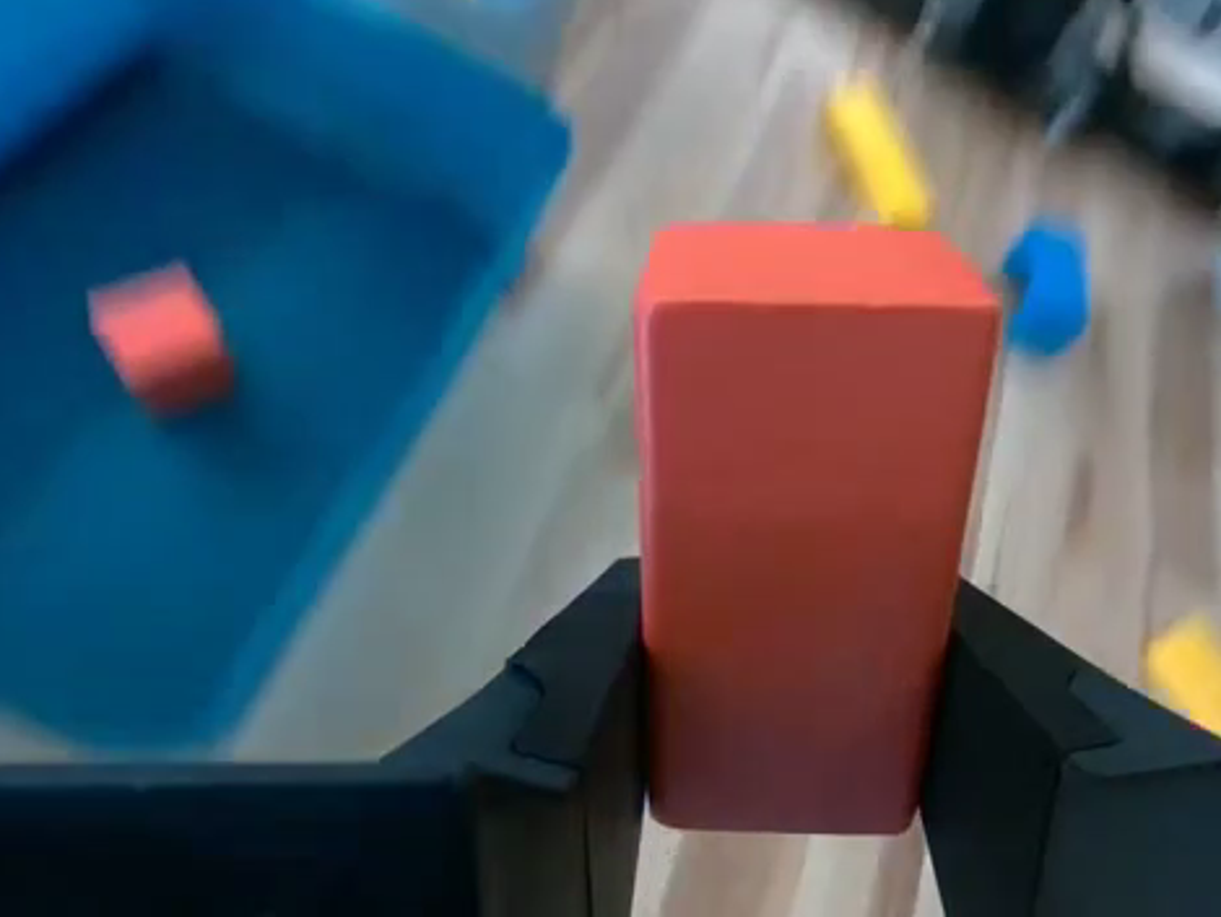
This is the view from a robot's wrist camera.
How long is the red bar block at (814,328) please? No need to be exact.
7cm.
